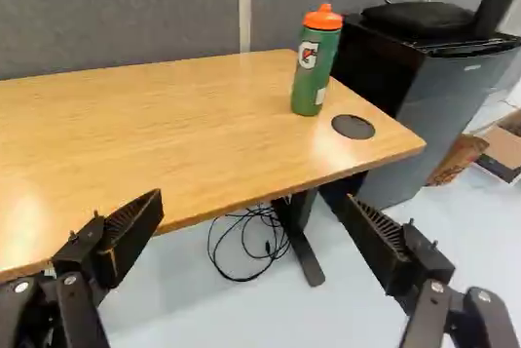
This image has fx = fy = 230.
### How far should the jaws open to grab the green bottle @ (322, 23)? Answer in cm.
About 6.7 cm.

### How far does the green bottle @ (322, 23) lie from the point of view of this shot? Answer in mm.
About 402 mm.

